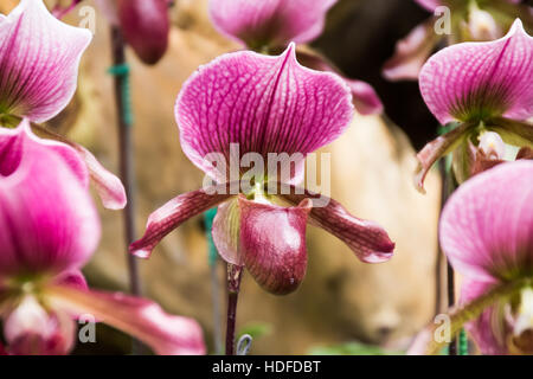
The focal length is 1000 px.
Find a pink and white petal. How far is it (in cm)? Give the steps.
Location: (261, 108)
Edges: (175, 115), (351, 98)
Span in pixels = sqrt((351 - 175)^2 + (115 - 98)^2) = 177 px
True span ≈ 6.8 cm
Depth = focal length * true span / span in pixels = 1000 * 6.8 / 177 = 38.4 cm
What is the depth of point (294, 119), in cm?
39.2
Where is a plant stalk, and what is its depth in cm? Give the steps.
Location: (232, 303)
Edges: (229, 354), (235, 265)
Span in pixels = sqrt((235 - 229)^2 + (354 - 265)^2) = 89 px
True span ≈ 3.6 cm
Depth = focal length * true span / span in pixels = 1000 * 3.6 / 89 = 40.4 cm
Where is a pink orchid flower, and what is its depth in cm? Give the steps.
Location: (263, 129)
Edges: (244, 51), (284, 293)
Span in pixels = sqrt((284 - 244)^2 + (293 - 51)^2) = 245 px
True span ≈ 9.4 cm
Depth = focal length * true span / span in pixels = 1000 * 9.4 / 245 = 38.4 cm
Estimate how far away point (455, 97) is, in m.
0.404
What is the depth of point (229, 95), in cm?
37.8
